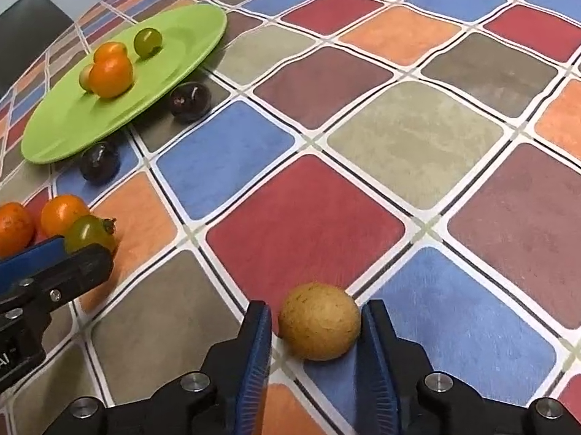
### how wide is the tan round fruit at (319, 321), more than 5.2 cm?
nope

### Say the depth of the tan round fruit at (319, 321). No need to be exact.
about 11 cm

